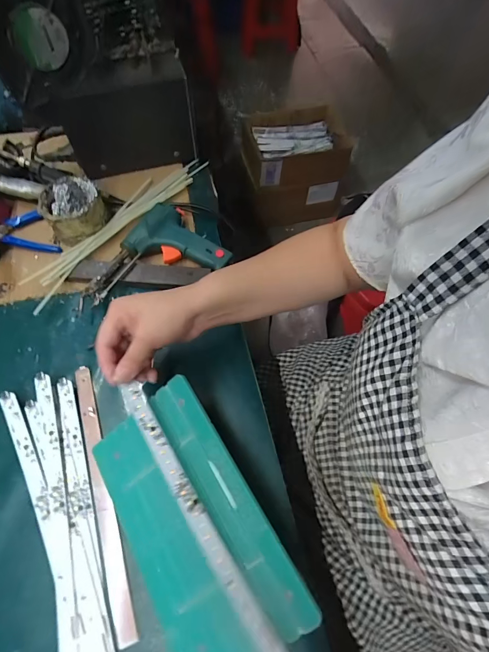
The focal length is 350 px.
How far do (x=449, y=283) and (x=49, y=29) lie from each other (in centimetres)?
49.5

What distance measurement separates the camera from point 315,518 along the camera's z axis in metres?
0.47

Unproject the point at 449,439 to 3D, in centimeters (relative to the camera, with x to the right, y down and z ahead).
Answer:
(13.1, 7.2, 22.1)

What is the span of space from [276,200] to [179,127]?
0.82 metres

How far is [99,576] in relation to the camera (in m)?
0.34

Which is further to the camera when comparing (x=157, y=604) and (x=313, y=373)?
(x=313, y=373)

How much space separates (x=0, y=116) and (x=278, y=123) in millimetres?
962

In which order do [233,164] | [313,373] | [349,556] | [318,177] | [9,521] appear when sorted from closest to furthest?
[9,521]
[349,556]
[313,373]
[318,177]
[233,164]

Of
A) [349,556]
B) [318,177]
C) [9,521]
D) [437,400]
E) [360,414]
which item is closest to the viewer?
[437,400]

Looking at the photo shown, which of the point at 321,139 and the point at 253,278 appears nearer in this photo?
the point at 253,278

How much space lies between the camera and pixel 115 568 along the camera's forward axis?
0.35 meters

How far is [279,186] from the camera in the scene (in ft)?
4.13

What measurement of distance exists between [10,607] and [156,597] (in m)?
0.15

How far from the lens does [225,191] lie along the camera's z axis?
158.1 cm

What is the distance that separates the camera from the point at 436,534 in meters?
0.23

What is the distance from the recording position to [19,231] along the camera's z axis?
52.8 cm

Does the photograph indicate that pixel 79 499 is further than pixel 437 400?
Yes

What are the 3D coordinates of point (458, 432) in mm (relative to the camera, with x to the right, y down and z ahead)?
(135, 67, 218)

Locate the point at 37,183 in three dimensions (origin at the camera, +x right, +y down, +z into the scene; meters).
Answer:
(-0.315, -0.218, 0.528)

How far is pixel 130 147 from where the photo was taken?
1.787ft

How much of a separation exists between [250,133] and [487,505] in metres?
1.34

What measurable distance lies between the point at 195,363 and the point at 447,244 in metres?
0.30

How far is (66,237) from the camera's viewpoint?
506 millimetres
